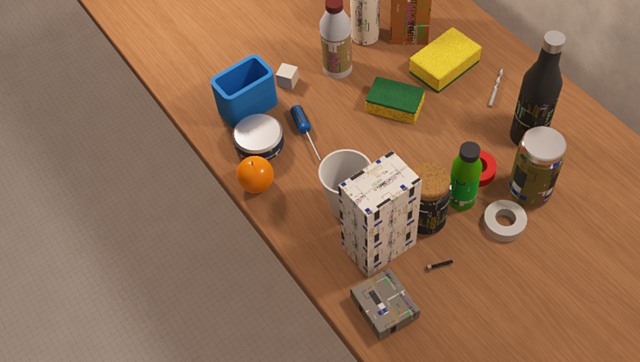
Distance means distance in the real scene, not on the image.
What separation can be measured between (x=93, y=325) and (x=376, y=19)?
3.636ft

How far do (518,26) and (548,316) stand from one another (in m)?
0.783

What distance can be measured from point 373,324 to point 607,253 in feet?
1.249

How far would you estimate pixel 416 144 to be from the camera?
129.2cm

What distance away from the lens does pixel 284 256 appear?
118.5cm

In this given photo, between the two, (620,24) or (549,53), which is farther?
(620,24)

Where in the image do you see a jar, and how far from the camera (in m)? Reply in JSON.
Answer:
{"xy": [433, 197], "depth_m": 1.101}

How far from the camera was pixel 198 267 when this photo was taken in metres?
2.024

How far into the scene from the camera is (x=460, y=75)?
1.369 m

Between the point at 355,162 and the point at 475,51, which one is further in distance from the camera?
the point at 475,51

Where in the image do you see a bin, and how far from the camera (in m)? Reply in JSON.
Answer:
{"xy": [249, 96], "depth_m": 1.291}

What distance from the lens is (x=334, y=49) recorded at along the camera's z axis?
1321 mm

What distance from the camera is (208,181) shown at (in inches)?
85.75

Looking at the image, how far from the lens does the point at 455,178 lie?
1152mm

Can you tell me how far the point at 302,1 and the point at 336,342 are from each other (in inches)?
33.51

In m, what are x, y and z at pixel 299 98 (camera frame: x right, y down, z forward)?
(-0.037, -0.148, 1.363)

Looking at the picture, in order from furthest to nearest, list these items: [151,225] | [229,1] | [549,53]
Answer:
[151,225], [229,1], [549,53]

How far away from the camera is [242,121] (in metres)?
1.296

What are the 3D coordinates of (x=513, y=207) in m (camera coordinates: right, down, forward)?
(0.303, 0.042, 1.189)
